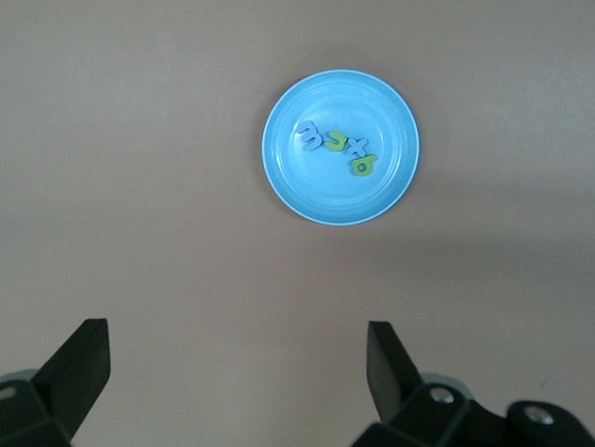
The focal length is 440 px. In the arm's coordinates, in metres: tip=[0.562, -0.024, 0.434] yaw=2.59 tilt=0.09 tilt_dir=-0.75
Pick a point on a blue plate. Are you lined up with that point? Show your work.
Blue plate: pixel (341, 145)
Spot straight below the gripper: (285, 204)
Error right in the picture ≈ 0.074 m
Error up in the picture ≈ 0.076 m
Picture right, in the arm's axes = (cos(yaw), sin(yaw)) = (cos(2.59), sin(2.59)) = (-0.852, 0.524)
Picture up, in the arm's axes = (-sin(yaw), cos(yaw)) = (-0.524, -0.852)
Move = error right * picture right + error up * picture up = 0.074 * (-0.852, 0.524) + 0.076 * (-0.524, -0.852) = (-0.103, -0.026) m
New position = tip + move = (0.562, -0.024) + (-0.103, -0.026) = (0.459, -0.050) m
Length of the move = sqrt((-0.103)^2 + (-0.026)^2) = 0.106 m
Lined up (within 0.02 m)? 0.106 >= 0.02, so no
